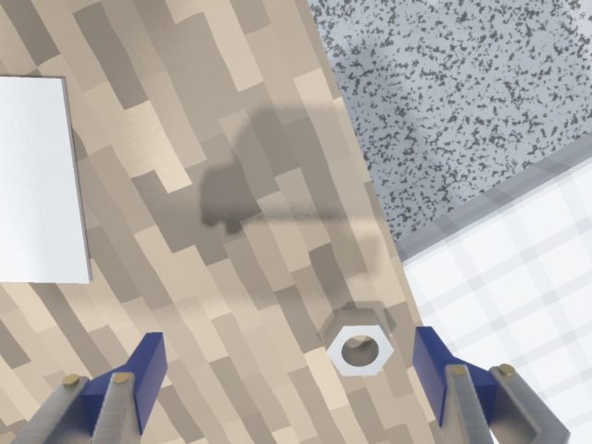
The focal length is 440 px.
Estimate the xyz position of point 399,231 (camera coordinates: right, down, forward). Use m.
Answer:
(0.224, 0.021, 0.956)

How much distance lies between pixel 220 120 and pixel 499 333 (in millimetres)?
197

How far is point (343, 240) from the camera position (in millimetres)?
234

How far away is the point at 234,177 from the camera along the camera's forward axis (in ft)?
0.726

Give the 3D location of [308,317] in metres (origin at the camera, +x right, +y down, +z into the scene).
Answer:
(0.007, 0.054, 0.250)

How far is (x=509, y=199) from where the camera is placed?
0.234m

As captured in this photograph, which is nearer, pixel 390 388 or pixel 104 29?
pixel 104 29

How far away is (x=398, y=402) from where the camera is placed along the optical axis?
0.891 ft

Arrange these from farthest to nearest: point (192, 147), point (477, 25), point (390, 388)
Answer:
point (477, 25) > point (390, 388) > point (192, 147)

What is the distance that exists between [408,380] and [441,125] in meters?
0.715

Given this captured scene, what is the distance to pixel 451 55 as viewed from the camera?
32.93 inches

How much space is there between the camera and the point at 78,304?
244 mm

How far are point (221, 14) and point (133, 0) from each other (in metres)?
0.039

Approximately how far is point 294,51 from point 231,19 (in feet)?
0.102

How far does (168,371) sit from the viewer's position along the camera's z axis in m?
0.260

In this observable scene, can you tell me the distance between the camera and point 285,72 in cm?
20.5

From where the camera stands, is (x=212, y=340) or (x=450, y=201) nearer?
(x=212, y=340)

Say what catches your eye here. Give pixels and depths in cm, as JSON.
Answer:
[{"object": "nut", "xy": [362, 355], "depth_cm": 25.0}]
